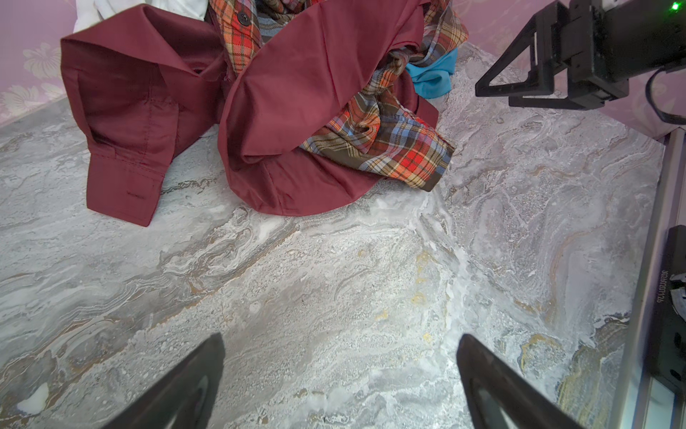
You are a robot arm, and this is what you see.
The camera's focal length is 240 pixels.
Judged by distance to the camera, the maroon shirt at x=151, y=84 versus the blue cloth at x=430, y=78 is closer.
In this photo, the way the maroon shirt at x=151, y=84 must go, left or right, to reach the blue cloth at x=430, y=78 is right.
